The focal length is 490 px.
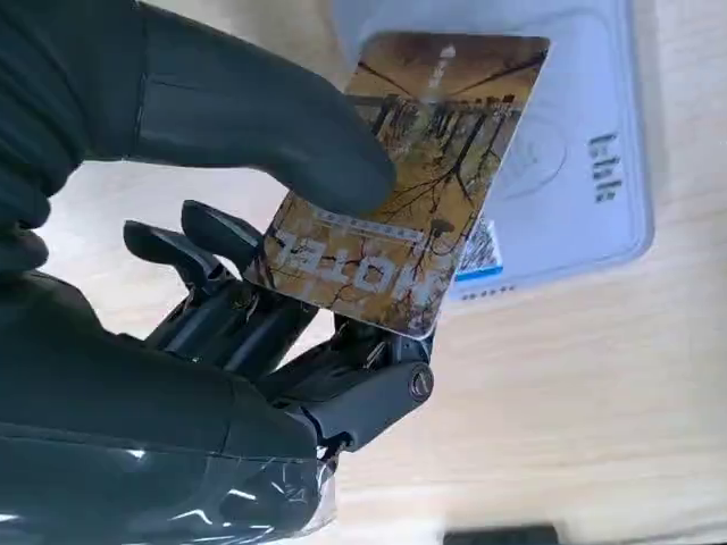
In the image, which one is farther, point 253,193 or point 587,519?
point 587,519

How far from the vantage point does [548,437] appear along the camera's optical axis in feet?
0.853

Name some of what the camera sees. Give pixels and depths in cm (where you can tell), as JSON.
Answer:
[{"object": "grey sensor", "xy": [598, 170], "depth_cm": 16.6}, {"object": "counter", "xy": [629, 385], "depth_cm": 23.6}, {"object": "card", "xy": [403, 182]}]

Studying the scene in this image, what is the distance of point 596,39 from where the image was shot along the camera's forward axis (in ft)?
0.484

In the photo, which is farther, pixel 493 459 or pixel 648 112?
pixel 493 459

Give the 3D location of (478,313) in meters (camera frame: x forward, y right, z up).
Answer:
(0.226, 0.054, -0.019)

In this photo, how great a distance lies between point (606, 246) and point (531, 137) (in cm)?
5.2

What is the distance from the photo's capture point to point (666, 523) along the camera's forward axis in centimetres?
28.0

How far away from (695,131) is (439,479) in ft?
0.729

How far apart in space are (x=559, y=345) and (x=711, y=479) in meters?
0.129

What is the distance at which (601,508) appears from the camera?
28.0 cm

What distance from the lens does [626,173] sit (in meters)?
0.164

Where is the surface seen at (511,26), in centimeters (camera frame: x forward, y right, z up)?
(15.4, 4.7, 7.8)

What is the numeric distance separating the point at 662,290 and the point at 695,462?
0.379ft

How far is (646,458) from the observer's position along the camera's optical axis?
257mm

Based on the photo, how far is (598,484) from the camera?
0.272 metres

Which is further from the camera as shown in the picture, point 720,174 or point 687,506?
point 687,506

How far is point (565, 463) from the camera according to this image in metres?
0.268
